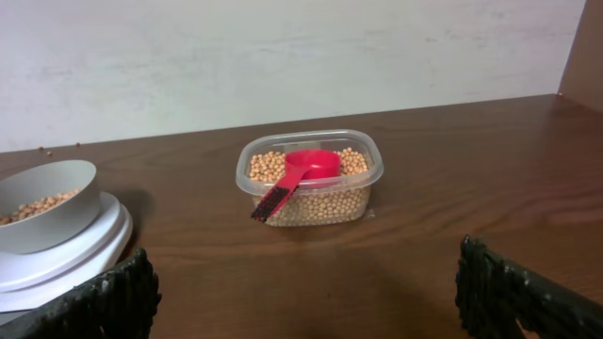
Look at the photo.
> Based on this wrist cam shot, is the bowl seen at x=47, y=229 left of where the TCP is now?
yes
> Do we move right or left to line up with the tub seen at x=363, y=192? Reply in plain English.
With the gripper as reference, the tub seen at x=363, y=192 sits to the right.
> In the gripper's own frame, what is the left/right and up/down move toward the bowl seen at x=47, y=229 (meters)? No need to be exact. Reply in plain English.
The alignment correction needed for the bowl seen at x=47, y=229 in the tool frame is 0.24 meters to the left and 0.10 meters down.
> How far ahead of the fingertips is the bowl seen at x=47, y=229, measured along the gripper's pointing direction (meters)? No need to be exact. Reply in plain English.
The fingertips would draw even with the bowl seen at x=47, y=229 after a forward move of 0.16 meters.
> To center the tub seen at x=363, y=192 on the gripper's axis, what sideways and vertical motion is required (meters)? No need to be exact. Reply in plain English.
The alignment correction needed for the tub seen at x=363, y=192 in the tool frame is 0.07 meters to the right and 0.09 meters down.
